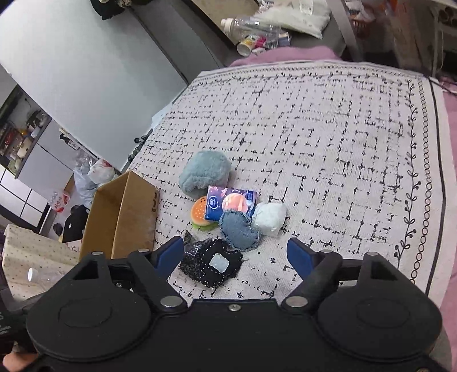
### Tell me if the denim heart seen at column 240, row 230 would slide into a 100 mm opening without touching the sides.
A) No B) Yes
B)

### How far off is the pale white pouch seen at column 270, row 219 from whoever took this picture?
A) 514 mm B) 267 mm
B)

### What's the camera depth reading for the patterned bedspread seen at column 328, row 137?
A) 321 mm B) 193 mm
A)

